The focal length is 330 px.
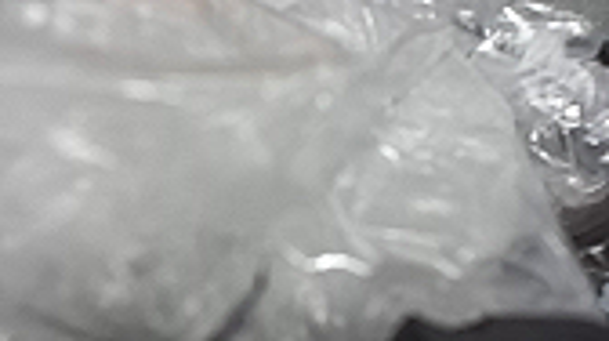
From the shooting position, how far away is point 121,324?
0.099 meters

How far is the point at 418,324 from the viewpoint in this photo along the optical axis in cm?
6.7

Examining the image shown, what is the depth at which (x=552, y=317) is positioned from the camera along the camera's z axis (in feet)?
0.215

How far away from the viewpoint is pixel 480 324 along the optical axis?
0.064m

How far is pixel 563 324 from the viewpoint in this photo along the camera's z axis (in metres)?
0.063
